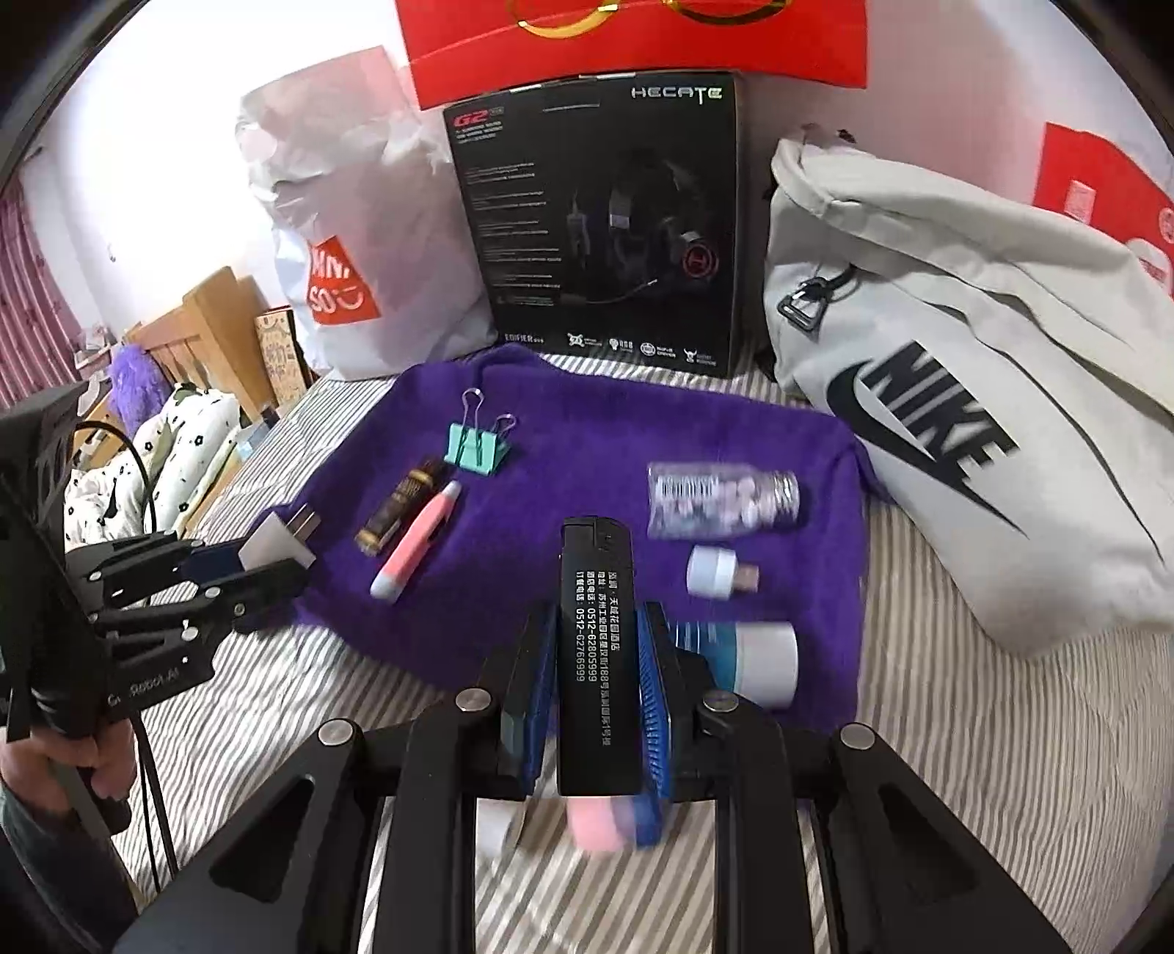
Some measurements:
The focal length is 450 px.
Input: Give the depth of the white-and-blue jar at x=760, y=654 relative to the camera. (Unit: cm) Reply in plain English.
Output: Relative to the camera, the white-and-blue jar at x=760, y=654 sits at a depth of 16.3 centimeters.
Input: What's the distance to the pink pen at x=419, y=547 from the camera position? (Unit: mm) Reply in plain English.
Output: The depth of the pink pen at x=419, y=547 is 250 millimeters.
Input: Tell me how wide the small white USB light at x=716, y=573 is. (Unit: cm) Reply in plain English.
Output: To fit around the small white USB light at x=716, y=573, the fingers should spread 2.4 centimeters.
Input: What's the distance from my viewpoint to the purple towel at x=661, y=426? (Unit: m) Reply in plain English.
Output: From the lens, the purple towel at x=661, y=426 is about 0.284 meters away.
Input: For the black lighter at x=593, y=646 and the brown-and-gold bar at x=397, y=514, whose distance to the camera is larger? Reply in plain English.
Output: Of the pair the black lighter at x=593, y=646 and the brown-and-gold bar at x=397, y=514, the one farther out is the brown-and-gold bar.
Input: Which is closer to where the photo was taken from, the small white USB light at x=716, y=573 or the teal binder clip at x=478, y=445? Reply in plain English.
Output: Of the two, the small white USB light at x=716, y=573 and the teal binder clip at x=478, y=445, the one nearest the camera is the small white USB light.
